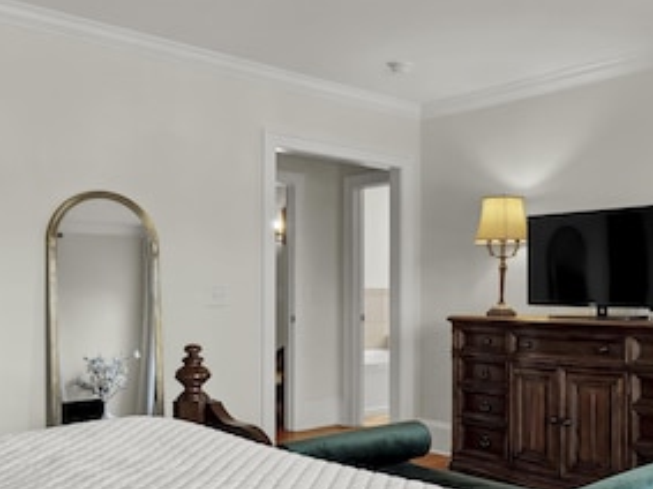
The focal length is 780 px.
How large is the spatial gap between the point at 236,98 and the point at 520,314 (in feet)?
7.31

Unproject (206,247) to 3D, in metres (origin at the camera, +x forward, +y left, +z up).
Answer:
(4.67, 0.68, -0.03)

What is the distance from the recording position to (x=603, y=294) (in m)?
4.28

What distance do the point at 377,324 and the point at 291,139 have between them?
308 centimetres

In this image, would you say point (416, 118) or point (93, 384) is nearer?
point (93, 384)

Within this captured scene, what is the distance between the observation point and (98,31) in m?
4.31

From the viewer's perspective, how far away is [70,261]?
165 inches

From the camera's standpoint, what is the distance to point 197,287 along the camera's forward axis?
462 centimetres

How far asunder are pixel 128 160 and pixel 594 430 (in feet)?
9.49

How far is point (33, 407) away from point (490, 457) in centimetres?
251

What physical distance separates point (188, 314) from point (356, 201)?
2.65m

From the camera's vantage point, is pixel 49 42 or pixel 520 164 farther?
pixel 520 164

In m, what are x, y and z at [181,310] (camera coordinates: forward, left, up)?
(4.54, 0.80, -0.38)

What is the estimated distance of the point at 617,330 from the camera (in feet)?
12.6

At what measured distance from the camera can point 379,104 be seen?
5.54m

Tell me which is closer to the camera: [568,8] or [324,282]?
[568,8]

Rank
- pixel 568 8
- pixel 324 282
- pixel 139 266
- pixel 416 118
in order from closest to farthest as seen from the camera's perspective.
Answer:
pixel 568 8 → pixel 139 266 → pixel 416 118 → pixel 324 282

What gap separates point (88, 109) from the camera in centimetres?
431

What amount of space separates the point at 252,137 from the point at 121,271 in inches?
46.2

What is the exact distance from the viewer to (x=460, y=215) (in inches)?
216

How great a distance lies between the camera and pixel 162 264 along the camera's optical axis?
4495mm

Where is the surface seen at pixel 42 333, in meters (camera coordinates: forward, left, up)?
(4.08, 1.39, -0.45)

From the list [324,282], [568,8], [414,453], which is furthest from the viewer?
[324,282]
